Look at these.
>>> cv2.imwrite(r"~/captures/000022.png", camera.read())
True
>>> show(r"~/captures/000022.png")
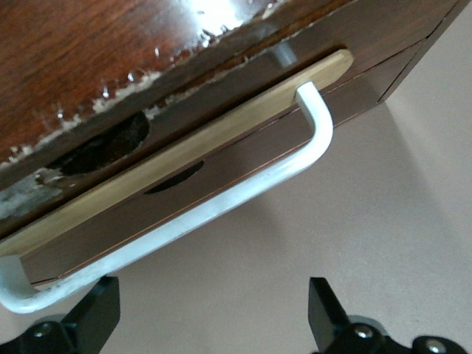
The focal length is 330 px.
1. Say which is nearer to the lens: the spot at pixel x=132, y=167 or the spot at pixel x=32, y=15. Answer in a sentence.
Weighing the spot at pixel x=132, y=167 against the spot at pixel x=32, y=15 for camera distance, the nearer is the spot at pixel x=32, y=15.
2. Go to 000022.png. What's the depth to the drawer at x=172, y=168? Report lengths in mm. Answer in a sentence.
By my estimate, the drawer at x=172, y=168 is 153 mm from the camera.
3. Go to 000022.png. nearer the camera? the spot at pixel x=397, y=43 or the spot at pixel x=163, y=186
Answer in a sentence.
In the depth comparison of the spot at pixel x=397, y=43 and the spot at pixel x=163, y=186, the closer one is the spot at pixel x=397, y=43.
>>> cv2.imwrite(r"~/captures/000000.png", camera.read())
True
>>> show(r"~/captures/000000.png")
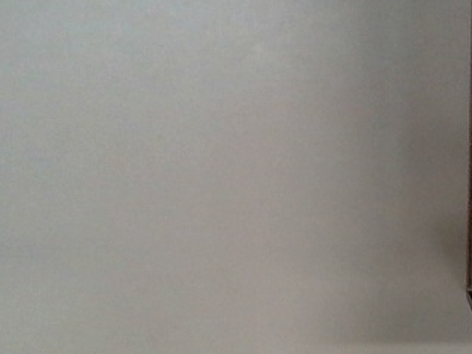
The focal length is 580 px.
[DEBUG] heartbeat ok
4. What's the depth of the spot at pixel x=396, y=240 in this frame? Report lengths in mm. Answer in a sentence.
By my estimate, the spot at pixel x=396, y=240 is 618 mm from the camera.
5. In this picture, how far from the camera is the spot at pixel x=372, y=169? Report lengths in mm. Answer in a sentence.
Along the camera's viewing axis, the spot at pixel x=372, y=169 is 609 mm out.
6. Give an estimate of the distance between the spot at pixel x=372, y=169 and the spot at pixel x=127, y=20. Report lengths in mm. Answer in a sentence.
distance from the spot at pixel x=372, y=169 to the spot at pixel x=127, y=20 is roughly 297 mm
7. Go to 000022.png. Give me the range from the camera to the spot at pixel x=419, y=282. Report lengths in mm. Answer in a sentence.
The estimated depth of the spot at pixel x=419, y=282 from the camera is 266 mm.
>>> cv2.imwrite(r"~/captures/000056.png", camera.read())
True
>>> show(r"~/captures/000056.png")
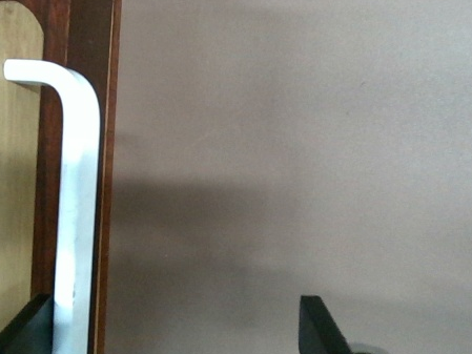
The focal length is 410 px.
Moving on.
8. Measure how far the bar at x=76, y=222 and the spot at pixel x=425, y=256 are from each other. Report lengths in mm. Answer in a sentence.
Measured point to point, the bar at x=76, y=222 and the spot at pixel x=425, y=256 are 212 mm apart.
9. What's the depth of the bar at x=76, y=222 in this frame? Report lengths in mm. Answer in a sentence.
From the viewpoint of this photo, the bar at x=76, y=222 is 128 mm away.
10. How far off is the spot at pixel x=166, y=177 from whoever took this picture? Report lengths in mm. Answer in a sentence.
From the lens, the spot at pixel x=166, y=177 is about 290 mm away.
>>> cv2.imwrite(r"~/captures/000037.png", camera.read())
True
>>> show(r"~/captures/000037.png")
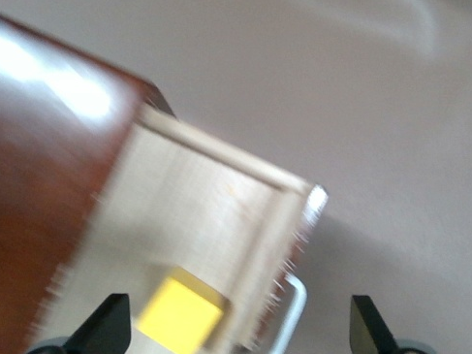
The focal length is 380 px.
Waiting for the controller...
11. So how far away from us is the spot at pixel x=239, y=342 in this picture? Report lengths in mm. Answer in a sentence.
Looking through the camera, the spot at pixel x=239, y=342 is about 307 mm away.
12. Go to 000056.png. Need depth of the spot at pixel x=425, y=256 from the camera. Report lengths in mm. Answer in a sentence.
The camera's distance to the spot at pixel x=425, y=256 comes out to 257 mm.
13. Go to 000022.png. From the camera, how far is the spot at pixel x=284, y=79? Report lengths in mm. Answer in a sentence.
The camera's distance to the spot at pixel x=284, y=79 comes out to 133 mm.
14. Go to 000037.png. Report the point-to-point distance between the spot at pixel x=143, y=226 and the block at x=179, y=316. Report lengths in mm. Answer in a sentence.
The block at x=179, y=316 lies at a distance from the spot at pixel x=143, y=226 of about 91 mm.
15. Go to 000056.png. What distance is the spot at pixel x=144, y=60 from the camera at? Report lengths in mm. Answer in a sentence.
The range from the camera to the spot at pixel x=144, y=60 is 288 mm.
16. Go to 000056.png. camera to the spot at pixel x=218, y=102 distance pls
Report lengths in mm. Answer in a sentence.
The distance from the camera to the spot at pixel x=218, y=102 is 278 mm.
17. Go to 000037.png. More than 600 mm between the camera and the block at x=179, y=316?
No
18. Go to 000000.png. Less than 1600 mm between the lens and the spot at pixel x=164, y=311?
Yes
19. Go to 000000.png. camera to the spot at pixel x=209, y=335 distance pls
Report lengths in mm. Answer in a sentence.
The spot at pixel x=209, y=335 is at a depth of 690 mm.
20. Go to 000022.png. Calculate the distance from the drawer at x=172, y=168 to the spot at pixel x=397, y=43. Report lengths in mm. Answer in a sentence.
The spot at pixel x=397, y=43 lies at a distance from the drawer at x=172, y=168 of about 127 mm.
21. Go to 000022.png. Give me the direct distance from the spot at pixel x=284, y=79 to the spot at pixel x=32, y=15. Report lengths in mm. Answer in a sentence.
The direct distance between the spot at pixel x=284, y=79 and the spot at pixel x=32, y=15 works out to 90 mm.
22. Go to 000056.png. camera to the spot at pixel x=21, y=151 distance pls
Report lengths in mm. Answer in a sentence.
The camera's distance to the spot at pixel x=21, y=151 comes out to 143 mm.
